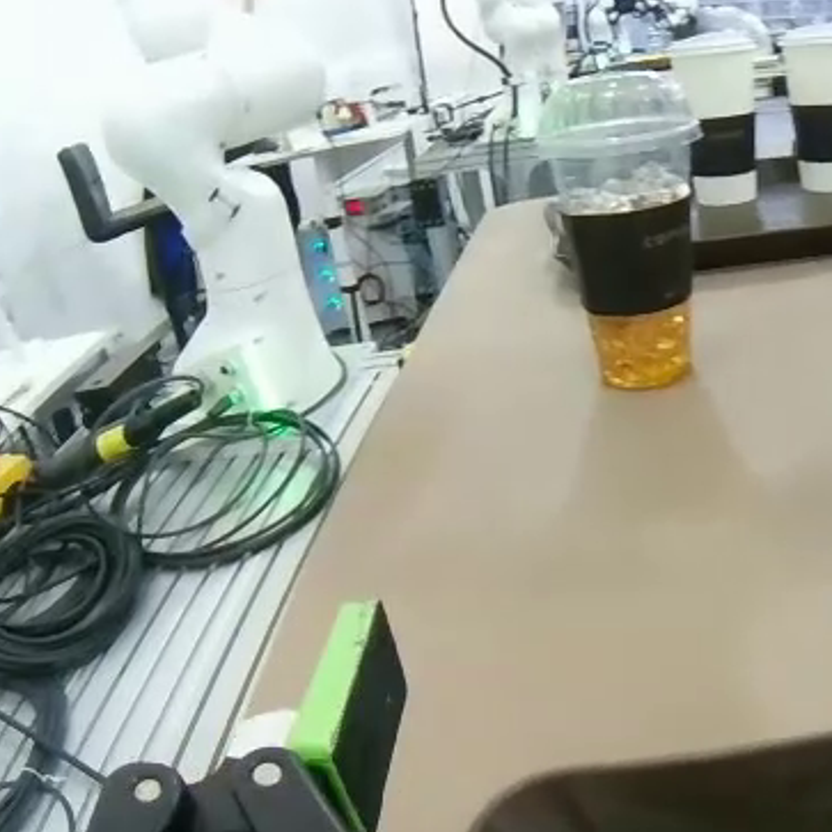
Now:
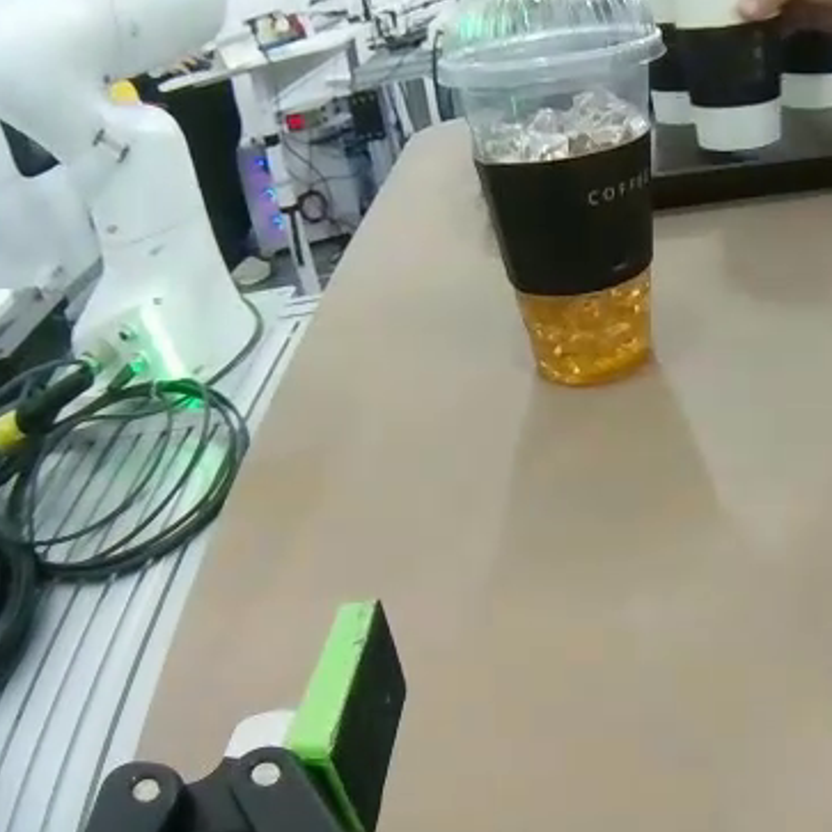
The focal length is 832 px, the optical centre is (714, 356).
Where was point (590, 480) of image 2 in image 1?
[642, 448]
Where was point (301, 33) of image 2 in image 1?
[363, 121]
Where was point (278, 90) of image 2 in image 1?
[341, 174]
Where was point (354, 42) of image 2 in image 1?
[411, 133]
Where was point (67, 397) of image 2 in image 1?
[172, 417]
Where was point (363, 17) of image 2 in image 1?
[421, 109]
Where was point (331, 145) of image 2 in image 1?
[389, 231]
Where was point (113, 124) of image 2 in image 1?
[227, 185]
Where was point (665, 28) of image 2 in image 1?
[703, 120]
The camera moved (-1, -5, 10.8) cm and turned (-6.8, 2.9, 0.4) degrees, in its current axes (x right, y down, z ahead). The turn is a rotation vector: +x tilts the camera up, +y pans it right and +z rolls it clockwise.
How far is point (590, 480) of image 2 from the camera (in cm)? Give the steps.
Match in image 1: (642, 448)
Lens distortion: small
Without the rotation = (642, 448) rotated by (6.8, -2.9, -0.4) degrees = (600, 350)
Shift in y = 350 − 480 = -130 px
Pixels from centre = 350 − 356 = -6 px
Depth = (focal length × move down − pixels from centre × move ahead) ÷ shift = (832 × (-5) − (-6) × 10.8) ÷ (-130) = (-4160 − (-64.8)) ÷ (-130) = -4095.2 ÷ (-130) = 31.5 cm
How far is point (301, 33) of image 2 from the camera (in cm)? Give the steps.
Match in image 1: (363, 121)
Lens distortion: too large to triangulate
Depth ≈ 203.8 cm
